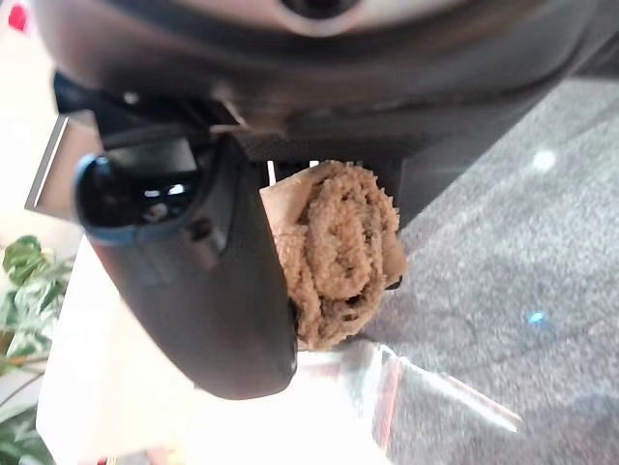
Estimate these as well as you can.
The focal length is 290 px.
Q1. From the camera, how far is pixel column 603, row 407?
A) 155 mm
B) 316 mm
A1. B

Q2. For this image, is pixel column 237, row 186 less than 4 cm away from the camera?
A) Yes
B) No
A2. B

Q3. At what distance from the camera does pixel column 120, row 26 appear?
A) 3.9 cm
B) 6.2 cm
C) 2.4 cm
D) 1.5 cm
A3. A

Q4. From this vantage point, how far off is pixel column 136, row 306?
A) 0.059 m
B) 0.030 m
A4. A

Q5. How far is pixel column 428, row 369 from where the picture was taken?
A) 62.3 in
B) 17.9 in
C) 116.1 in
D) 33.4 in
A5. B

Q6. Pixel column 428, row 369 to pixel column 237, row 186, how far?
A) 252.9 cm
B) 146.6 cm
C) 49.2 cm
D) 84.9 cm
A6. C

